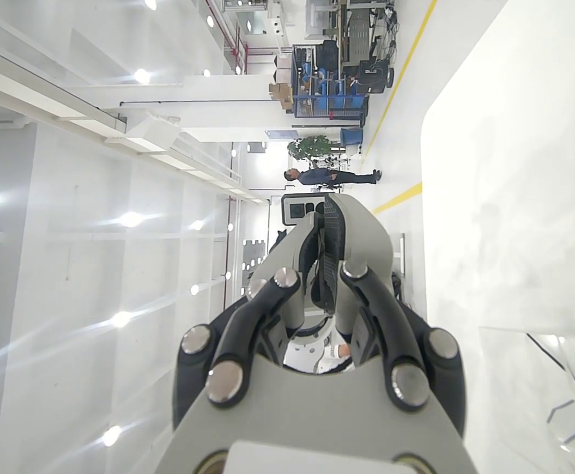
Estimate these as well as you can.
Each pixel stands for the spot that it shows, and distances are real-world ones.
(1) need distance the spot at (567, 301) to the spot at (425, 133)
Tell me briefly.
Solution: Looks like 0.38 m.
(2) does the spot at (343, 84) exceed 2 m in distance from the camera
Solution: yes
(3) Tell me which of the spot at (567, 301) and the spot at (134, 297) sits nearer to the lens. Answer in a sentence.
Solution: The spot at (567, 301) is in front.
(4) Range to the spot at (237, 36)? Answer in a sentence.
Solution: The camera is 5.51 m from the spot at (237, 36).
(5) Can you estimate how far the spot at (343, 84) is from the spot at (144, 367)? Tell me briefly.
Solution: About 6.17 m, straight-line.
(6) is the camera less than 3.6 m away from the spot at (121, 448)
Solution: no
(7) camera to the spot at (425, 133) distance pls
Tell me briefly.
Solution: Estimated at 0.44 m.
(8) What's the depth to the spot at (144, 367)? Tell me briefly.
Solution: About 4.99 m.
